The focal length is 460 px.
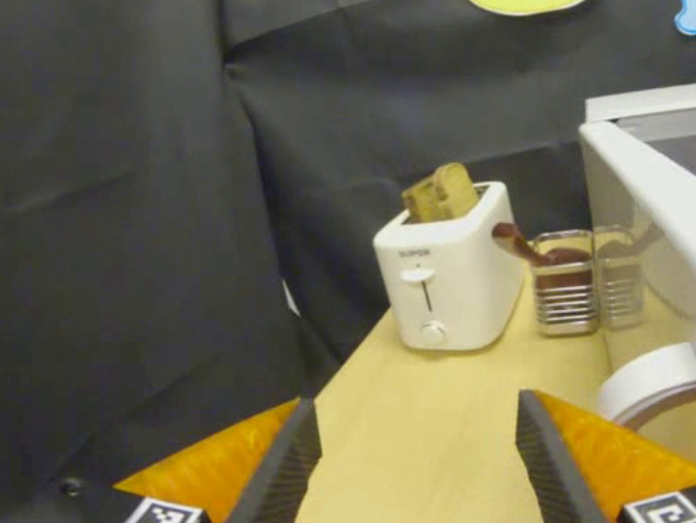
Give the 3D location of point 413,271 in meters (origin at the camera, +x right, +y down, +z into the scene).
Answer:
(0.072, 0.013, 0.489)

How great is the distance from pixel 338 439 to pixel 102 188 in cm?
52.9

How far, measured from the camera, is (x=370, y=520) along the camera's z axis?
0.318 meters

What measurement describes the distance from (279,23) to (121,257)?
22.93 inches

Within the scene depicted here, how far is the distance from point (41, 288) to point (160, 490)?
0.603 metres

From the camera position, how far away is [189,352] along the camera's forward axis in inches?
28.91

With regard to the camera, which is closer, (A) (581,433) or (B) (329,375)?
(A) (581,433)

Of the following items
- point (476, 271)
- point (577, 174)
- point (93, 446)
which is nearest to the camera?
point (476, 271)

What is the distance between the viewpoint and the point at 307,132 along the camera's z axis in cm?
83.5

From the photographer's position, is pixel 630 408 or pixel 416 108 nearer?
pixel 630 408

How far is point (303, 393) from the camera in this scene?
933 mm

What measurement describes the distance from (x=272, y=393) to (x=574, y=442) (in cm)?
83.0

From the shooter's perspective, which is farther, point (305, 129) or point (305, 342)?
point (305, 342)

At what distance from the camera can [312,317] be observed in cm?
102.8

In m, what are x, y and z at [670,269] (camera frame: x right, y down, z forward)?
(0.121, 0.008, 0.138)

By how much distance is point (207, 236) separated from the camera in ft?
2.552

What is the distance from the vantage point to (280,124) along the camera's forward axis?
83.3cm

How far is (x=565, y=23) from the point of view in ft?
2.027

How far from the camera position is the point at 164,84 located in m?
0.694

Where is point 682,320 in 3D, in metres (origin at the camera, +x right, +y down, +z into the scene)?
(0.119, 0.029, 0.128)

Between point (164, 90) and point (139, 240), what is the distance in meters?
0.300

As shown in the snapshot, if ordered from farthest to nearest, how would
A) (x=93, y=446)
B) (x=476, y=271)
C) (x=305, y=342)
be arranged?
(x=305, y=342) > (x=93, y=446) > (x=476, y=271)

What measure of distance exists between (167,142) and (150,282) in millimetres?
269
